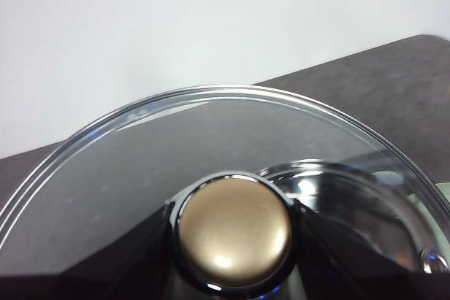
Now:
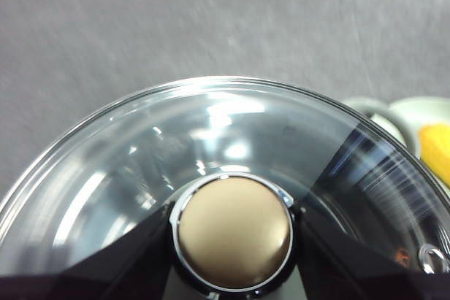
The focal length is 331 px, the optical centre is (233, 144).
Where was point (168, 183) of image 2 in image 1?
hidden
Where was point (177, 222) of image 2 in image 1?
moved
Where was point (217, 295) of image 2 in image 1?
moved
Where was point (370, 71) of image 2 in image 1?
hidden
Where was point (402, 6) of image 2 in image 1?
[443, 123]
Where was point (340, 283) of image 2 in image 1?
on the gripper
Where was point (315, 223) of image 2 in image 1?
on the gripper
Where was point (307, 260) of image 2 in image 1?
on the gripper
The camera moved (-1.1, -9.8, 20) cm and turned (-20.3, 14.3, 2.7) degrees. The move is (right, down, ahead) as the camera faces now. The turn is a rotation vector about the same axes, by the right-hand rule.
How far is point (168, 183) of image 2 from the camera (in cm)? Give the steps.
Match in image 1: hidden, so can't triangulate
Depth ≈ 18.7 cm
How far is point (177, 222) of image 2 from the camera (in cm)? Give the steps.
Match in image 1: it moved, so can't triangulate
Depth ≈ 10.9 cm
